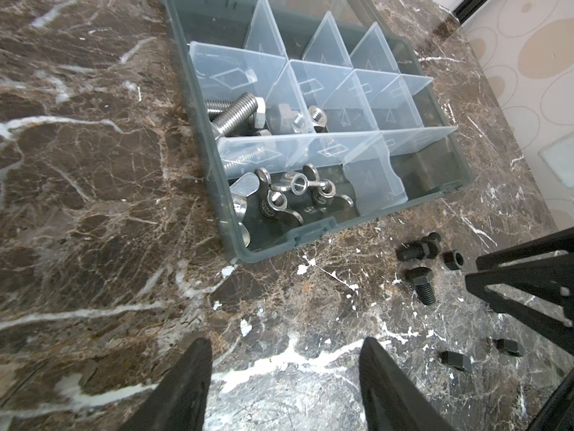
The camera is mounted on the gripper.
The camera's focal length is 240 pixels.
What's the fingertip-to-target distance if the target is the black hex bolt seen at <420, 276>? Use a full sentence.
The black hex bolt seen at <420, 276> is located 20.4 centimeters from the end effector's fingertips.
how far left or right do the fingers have to go to be in line with the smoky-grey translucent plastic organiser box seen at <278, 52>
Use a full sentence.
In the left-right direction, the smoky-grey translucent plastic organiser box seen at <278, 52> is displaced from the claw by 0.4 centimeters left.
What vertical offset, in the gripper frame, lies between the smoky-grey translucent plastic organiser box seen at <278, 52> and the gripper's approach axis? Use a full sentence.
In the tool frame, the up-or-down offset from the tool line to the smoky-grey translucent plastic organiser box seen at <278, 52> is 10.9 centimeters up.
How far forward until the jaws are level with the smoky-grey translucent plastic organiser box seen at <278, 52>? Use a full sentence.
The gripper's remaining advance to be level with the smoky-grey translucent plastic organiser box seen at <278, 52> is 16.5 centimeters.
